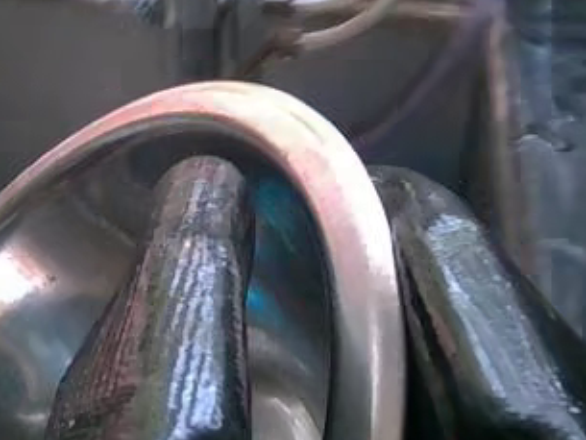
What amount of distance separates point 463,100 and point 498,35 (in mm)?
54

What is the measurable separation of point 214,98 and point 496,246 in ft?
0.20

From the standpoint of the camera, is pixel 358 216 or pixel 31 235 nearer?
pixel 358 216

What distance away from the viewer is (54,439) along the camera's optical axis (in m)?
0.06

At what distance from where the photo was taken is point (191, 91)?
0.436 feet

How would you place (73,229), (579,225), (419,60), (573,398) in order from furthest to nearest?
(419,60)
(579,225)
(73,229)
(573,398)

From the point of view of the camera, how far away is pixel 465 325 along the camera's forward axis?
0.07 m

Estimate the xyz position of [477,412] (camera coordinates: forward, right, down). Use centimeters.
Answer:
(6.3, 1.4, 1.5)

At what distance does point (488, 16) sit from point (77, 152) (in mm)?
296

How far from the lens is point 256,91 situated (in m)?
0.12

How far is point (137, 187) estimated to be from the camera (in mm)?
142

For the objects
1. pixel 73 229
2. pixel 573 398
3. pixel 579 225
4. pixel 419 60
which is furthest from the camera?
pixel 419 60

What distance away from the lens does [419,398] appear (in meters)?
0.07

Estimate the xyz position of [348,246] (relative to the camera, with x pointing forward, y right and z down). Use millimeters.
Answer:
(79, 5, 3)

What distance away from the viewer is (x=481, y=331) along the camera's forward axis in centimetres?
6.7

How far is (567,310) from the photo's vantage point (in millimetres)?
236

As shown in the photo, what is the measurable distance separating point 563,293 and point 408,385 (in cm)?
18.6

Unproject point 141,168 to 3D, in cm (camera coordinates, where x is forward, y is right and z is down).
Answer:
(13.9, -2.8, -0.9)

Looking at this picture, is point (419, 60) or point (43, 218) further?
point (419, 60)

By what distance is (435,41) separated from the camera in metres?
0.41

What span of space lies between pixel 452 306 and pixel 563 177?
232mm

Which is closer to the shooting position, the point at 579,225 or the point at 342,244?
the point at 342,244
